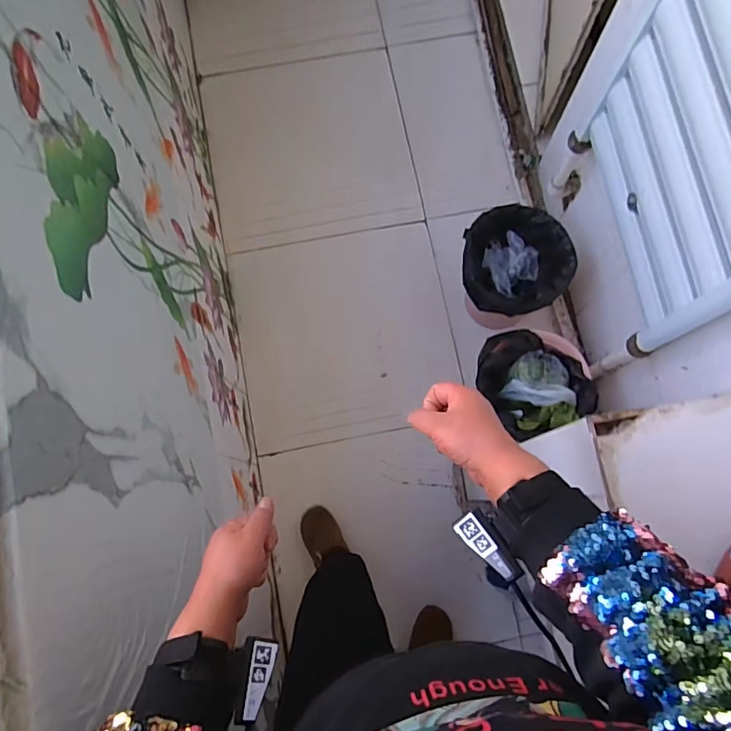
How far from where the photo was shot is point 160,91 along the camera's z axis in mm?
1239

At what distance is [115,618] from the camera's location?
521 millimetres

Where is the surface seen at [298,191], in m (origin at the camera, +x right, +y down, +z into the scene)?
(-0.199, -0.511, 1.575)

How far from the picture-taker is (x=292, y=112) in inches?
65.66

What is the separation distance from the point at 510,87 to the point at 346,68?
1.705ft

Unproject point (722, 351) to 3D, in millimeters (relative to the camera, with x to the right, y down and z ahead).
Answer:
(662, -18, 883)

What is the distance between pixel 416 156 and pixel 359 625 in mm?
1369

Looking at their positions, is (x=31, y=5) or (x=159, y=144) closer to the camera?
(x=31, y=5)

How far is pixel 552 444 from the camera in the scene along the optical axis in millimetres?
639

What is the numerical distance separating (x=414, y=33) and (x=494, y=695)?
1866 millimetres

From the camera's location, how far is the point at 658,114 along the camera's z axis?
0.898 metres

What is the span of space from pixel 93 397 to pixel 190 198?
80.0cm

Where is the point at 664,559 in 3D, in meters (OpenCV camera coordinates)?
(0.208, 0.136, 0.312)

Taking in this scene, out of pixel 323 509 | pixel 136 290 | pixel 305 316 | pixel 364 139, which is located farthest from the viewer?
pixel 364 139

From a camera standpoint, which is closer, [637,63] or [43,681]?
[43,681]

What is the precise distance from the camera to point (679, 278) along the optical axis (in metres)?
0.894

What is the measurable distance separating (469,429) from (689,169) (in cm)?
71.8

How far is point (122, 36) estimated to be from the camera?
105.2 centimetres

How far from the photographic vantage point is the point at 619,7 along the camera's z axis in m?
1.058

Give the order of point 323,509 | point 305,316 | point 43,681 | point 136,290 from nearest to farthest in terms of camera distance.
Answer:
point 43,681 → point 136,290 → point 323,509 → point 305,316

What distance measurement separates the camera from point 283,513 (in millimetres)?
1294

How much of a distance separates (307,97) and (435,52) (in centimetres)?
42.5

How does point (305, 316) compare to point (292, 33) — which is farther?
point (292, 33)
